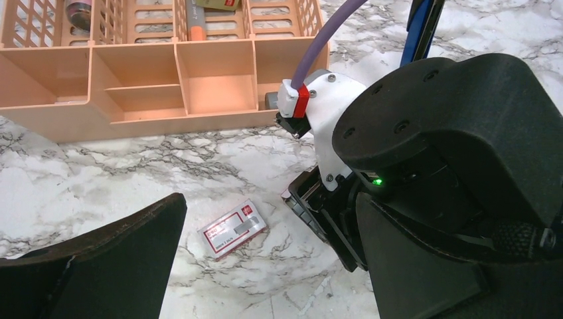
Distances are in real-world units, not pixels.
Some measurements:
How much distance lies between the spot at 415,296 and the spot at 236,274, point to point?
distance from the spot at 415,296 to the spot at 236,274 is roughly 26.6 cm
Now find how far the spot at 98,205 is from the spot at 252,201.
Measured in 3D, the distance from the spot at 252,201 to the spot at 98,205 is 17.4 cm.
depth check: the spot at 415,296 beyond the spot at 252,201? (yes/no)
no
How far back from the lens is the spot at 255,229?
From the look of it, the spot at 255,229 is 32.0 cm from the camera.
